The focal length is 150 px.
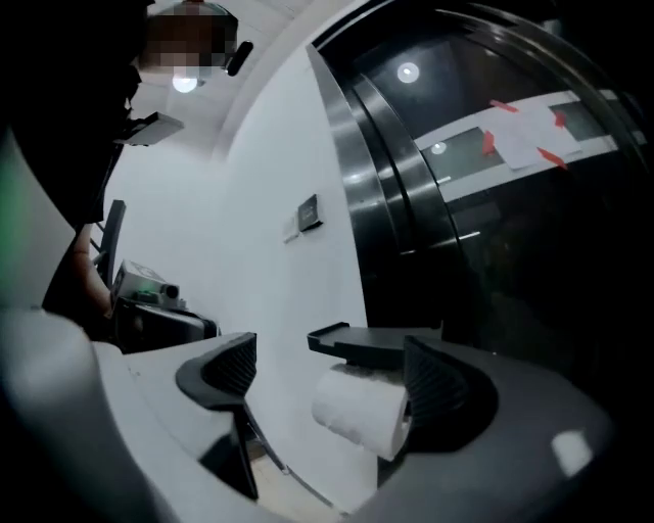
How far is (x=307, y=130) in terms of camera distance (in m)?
0.513

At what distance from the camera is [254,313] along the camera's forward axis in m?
0.638

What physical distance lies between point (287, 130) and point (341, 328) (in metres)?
0.884

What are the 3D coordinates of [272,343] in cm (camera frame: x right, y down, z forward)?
(-21.3, 31.9, 53.3)

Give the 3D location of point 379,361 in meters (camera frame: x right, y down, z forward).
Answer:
(0.051, 0.098, 0.132)

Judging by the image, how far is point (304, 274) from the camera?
0.440 m

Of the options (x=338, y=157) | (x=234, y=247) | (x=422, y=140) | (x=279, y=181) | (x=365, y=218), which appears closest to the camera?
(x=365, y=218)

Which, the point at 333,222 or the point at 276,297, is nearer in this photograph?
the point at 333,222

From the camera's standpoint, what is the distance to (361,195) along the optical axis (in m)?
0.270

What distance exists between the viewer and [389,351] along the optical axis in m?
0.127

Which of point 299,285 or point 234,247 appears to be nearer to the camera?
point 299,285

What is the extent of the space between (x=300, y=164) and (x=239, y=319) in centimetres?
82.6

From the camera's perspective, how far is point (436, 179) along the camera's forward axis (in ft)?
1.171

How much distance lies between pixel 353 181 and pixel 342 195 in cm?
7.7

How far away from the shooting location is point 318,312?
38.9cm

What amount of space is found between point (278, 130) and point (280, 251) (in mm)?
737

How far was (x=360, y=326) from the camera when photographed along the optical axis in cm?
29.2

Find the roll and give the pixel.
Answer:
(363, 409)
